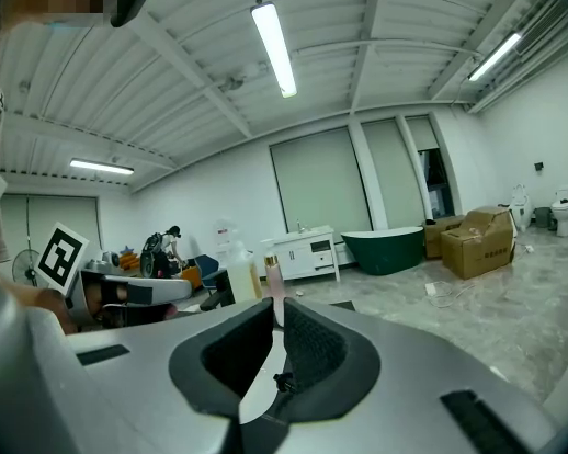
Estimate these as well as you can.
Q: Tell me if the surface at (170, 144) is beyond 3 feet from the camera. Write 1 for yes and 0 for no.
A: 1
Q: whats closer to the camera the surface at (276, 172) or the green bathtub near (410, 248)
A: The green bathtub near (410, 248)
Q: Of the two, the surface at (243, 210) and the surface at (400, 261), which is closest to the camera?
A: The surface at (400, 261)
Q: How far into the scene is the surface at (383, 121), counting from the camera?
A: 8.4 feet
